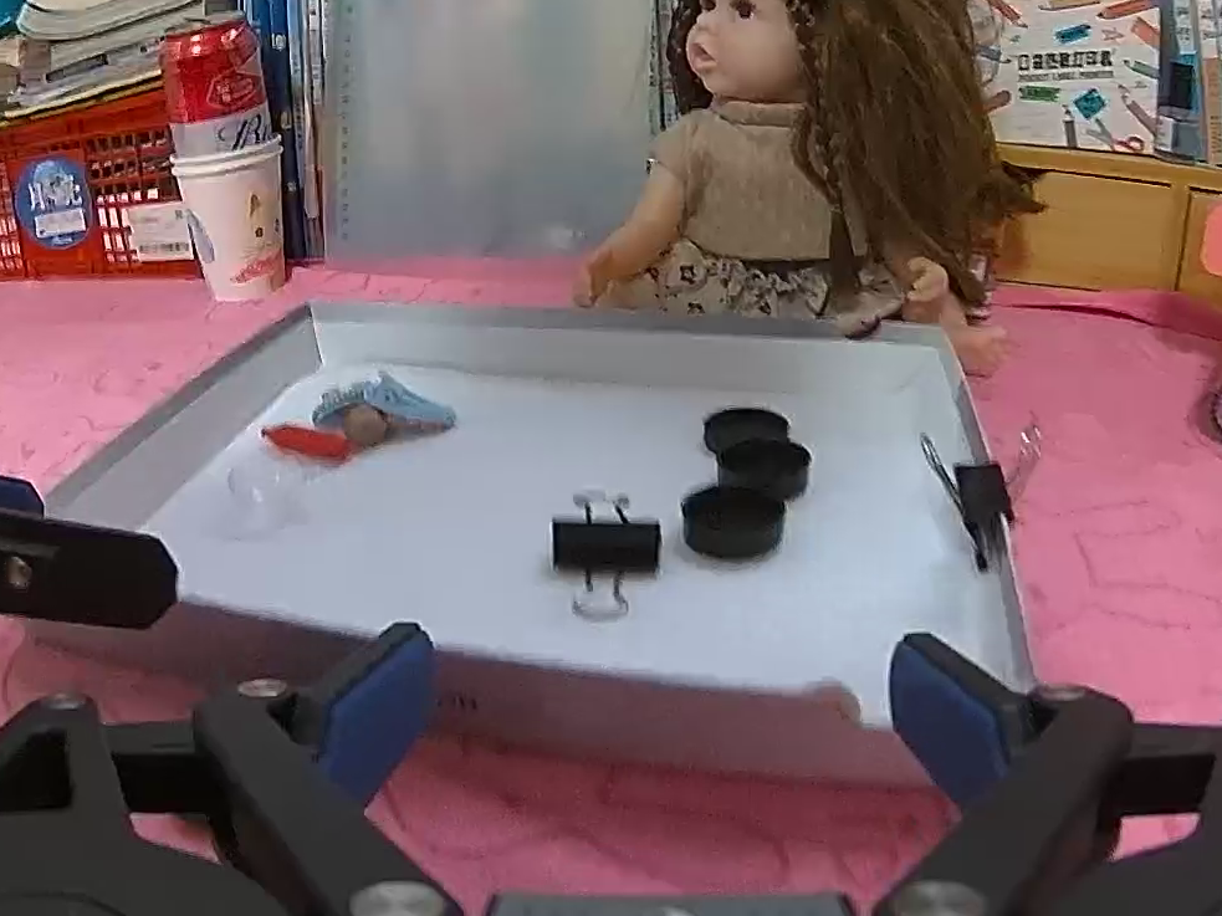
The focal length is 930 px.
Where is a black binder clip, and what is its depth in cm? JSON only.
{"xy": [589, 545], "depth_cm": 28.2}
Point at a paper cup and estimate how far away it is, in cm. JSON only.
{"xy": [230, 196], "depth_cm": 52.6}
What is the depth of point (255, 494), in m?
0.330
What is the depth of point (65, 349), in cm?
48.9
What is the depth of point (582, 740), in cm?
21.3
